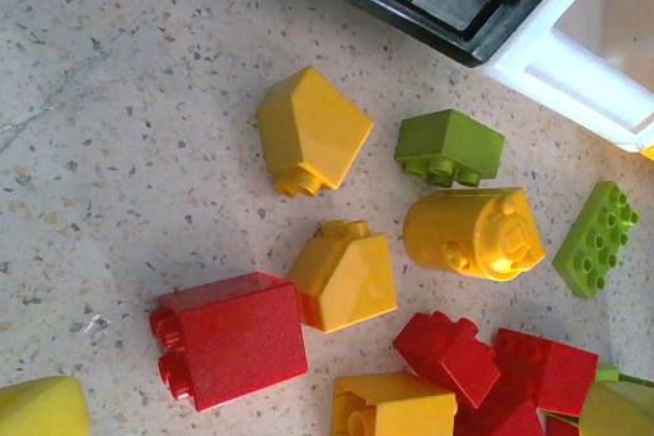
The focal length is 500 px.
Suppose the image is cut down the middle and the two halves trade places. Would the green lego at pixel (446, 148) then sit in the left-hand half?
yes
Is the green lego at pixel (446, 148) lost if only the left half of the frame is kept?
yes
